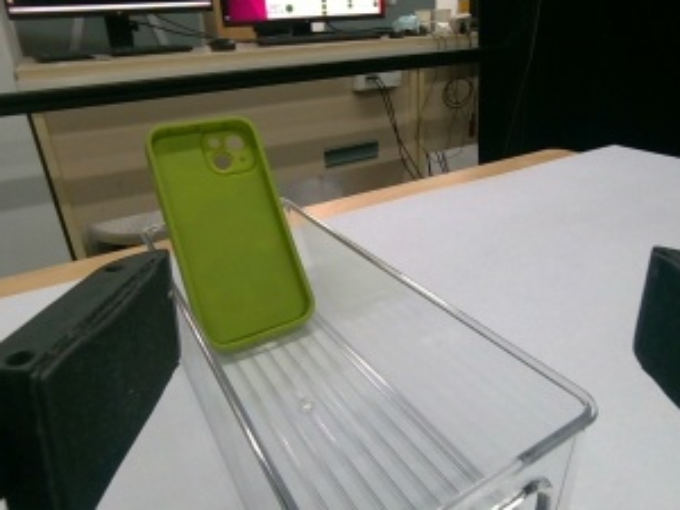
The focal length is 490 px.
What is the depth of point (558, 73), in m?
1.509
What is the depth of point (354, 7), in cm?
184.5
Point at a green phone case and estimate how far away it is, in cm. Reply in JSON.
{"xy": [236, 255], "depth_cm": 32.3}
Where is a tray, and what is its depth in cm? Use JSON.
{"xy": [386, 411], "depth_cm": 25.4}
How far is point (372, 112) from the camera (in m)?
1.695
